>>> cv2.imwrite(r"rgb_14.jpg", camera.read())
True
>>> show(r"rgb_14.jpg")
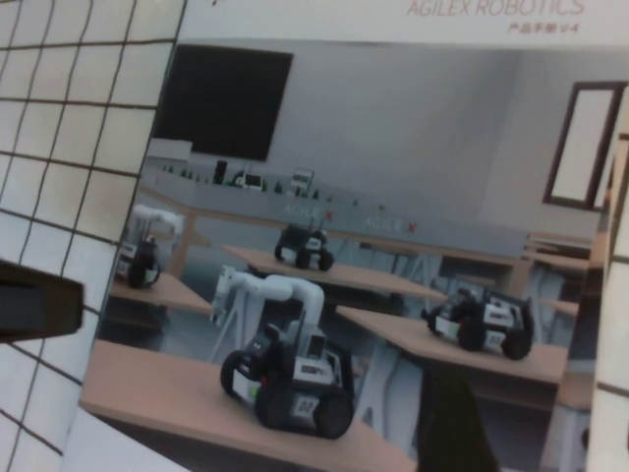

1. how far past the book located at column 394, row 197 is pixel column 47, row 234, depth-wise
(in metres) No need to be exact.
It's 0.13 metres deeper.
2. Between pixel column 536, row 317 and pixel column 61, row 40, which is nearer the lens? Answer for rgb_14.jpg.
Pixel column 536, row 317 is the nearer one.
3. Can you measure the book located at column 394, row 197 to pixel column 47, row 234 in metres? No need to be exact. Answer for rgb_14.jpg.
approx 0.25 metres
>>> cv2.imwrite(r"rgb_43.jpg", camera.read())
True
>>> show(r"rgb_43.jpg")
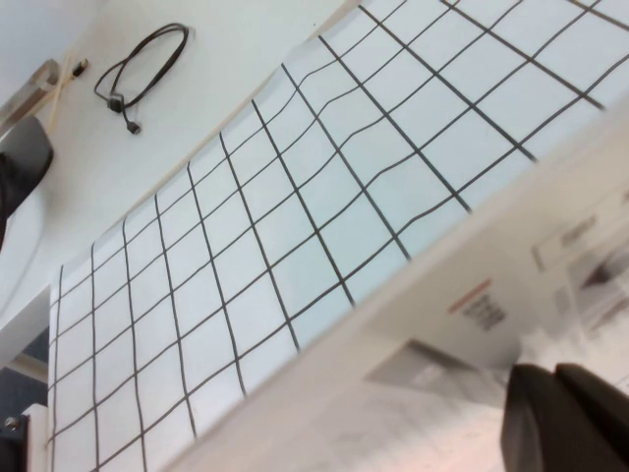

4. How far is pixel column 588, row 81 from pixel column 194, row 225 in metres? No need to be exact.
Roughly 0.30 metres.
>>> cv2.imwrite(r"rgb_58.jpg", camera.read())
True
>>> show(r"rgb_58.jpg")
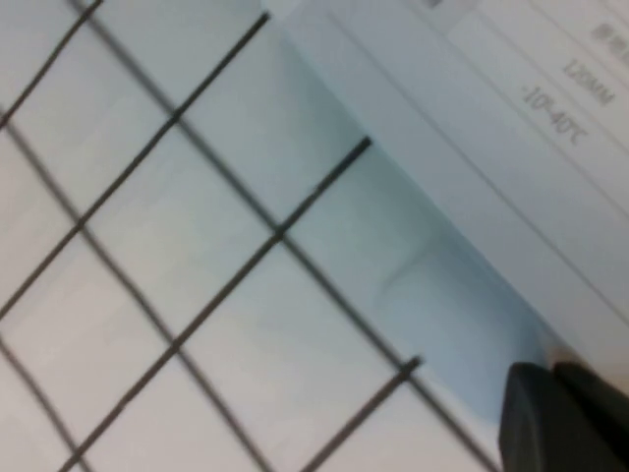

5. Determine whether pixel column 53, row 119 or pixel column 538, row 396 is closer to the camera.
The nearer one is pixel column 538, row 396.
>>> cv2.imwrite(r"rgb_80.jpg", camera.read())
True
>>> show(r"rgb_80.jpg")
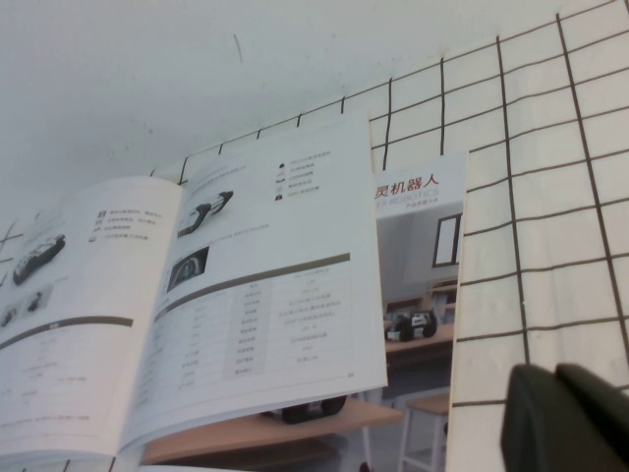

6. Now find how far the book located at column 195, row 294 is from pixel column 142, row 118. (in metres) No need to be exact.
I get 0.25 metres.
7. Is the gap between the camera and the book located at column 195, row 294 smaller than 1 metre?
Yes
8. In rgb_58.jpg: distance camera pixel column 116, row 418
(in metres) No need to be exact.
About 0.17 metres from the camera.
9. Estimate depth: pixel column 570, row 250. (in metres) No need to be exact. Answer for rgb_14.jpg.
Close to 0.22 metres.
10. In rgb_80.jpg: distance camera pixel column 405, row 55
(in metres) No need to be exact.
It's roughly 0.57 metres from the lens.
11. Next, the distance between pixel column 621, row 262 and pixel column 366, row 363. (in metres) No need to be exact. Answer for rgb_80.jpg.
Looks like 0.16 metres.
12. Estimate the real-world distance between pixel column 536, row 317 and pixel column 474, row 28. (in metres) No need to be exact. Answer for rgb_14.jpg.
It's about 0.13 metres.
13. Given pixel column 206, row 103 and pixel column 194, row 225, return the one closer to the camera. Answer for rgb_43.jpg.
I'd say pixel column 194, row 225.
